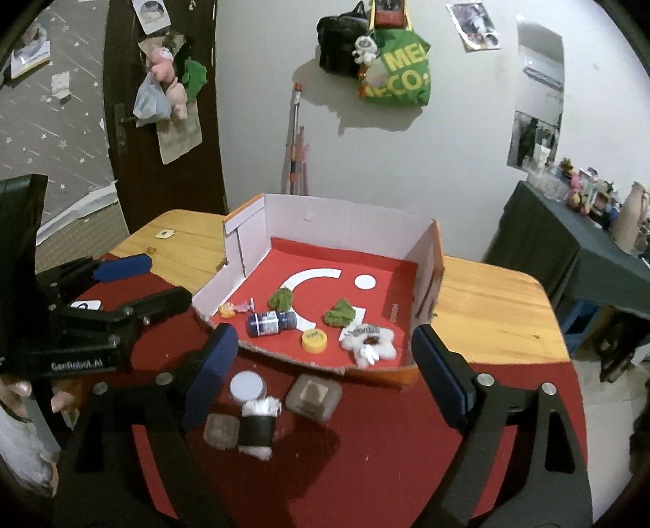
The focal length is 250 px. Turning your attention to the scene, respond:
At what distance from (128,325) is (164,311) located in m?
0.03

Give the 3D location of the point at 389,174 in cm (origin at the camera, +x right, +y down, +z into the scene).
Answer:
(34.8, -49.1, 124.4)

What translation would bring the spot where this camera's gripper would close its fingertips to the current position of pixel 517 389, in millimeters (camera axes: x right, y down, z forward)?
(66, 6, -69)

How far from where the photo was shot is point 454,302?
0.36 metres

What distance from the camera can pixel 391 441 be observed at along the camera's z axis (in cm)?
19.6

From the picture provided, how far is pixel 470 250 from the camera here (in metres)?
1.35

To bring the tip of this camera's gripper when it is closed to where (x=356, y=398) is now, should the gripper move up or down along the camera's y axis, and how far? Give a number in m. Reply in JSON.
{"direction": "down", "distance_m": 0.100}

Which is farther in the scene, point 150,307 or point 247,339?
point 247,339

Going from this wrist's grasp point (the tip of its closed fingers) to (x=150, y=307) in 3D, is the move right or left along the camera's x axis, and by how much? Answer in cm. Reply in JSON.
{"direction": "left", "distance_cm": 9.4}

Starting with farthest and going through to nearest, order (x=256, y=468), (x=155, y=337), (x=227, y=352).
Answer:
(x=155, y=337) > (x=256, y=468) > (x=227, y=352)

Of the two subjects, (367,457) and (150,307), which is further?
(367,457)

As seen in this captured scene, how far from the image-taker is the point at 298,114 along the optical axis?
3.740ft

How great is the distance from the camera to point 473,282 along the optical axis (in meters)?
0.40

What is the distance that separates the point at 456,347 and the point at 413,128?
1154 mm

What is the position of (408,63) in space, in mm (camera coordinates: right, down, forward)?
(351, -845, 746)

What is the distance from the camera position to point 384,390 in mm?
244

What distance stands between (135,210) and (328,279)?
3.924ft

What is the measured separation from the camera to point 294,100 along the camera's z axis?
1.10m

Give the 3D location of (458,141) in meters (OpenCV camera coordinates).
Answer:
(0.689, -0.640, 1.037)

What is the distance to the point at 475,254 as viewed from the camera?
4.414 feet

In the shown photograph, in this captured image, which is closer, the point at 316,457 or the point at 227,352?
the point at 227,352

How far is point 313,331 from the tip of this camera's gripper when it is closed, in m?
0.17

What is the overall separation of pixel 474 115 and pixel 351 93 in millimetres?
638

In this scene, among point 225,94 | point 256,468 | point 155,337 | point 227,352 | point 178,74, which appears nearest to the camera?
point 227,352

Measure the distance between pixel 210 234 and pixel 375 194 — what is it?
1.03m

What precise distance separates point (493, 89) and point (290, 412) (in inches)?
58.68

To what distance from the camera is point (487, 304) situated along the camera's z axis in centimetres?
35.2
